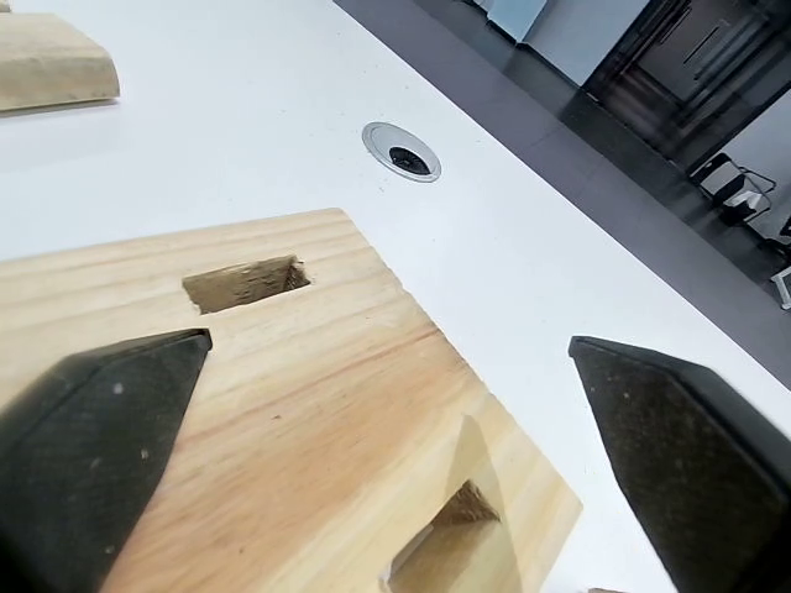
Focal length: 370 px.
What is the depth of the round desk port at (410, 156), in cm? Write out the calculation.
Real span ≈ 5.4 cm
Edge pixels: (364, 130), (439, 173)
Span in the image = √((439 - 364)² + (173 - 130)²) = 86 px
Distance = focal length × real span / span in the image = 370 × 5.4 / 86 = 23.2 cm
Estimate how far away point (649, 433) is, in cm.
6.9
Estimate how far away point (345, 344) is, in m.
0.106
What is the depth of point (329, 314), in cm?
10.9
